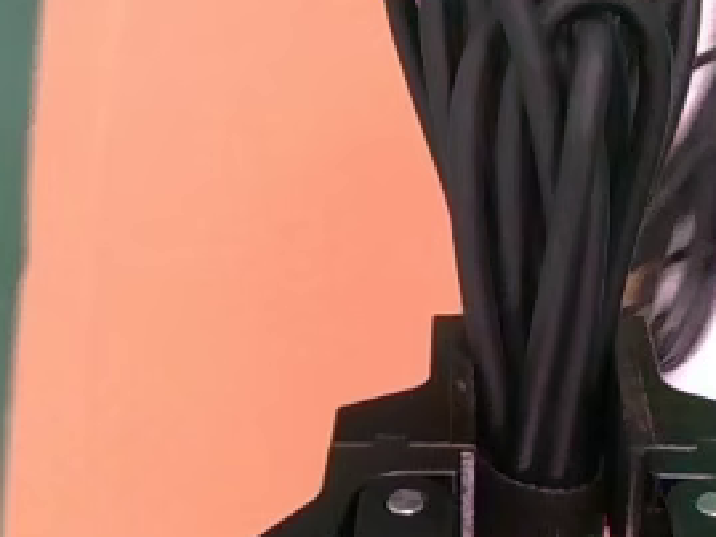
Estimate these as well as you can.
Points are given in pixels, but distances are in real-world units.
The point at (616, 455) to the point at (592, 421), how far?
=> 0.007 m
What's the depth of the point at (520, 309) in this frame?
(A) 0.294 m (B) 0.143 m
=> B
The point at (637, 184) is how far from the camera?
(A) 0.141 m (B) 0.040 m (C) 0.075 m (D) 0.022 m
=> A
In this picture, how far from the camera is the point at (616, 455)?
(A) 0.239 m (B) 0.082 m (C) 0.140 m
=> C
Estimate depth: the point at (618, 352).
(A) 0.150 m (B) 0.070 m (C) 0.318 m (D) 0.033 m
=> A
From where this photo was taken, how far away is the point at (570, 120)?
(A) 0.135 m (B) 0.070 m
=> A
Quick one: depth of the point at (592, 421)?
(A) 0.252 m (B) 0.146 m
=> B
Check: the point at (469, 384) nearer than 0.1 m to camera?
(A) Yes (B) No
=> B
